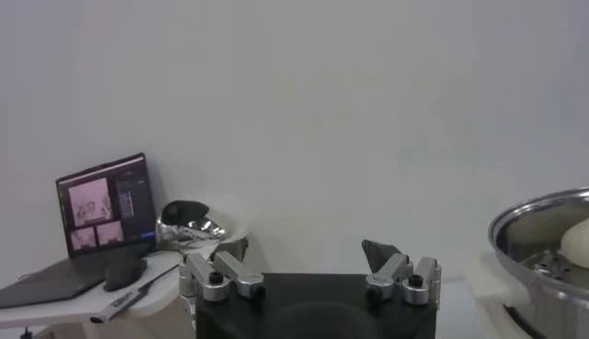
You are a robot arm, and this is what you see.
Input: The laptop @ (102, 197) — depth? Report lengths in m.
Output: It's about 0.900 m away.
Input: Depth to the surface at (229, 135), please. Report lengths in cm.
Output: Depth: 77.7 cm.
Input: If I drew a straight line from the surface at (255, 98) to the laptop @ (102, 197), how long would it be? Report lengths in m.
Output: It's about 0.567 m.
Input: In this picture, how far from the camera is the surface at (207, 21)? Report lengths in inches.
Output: I'd say 29.7 in.
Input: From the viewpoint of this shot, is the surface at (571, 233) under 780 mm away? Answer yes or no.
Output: Yes.
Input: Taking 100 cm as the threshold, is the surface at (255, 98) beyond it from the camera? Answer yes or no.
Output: No.
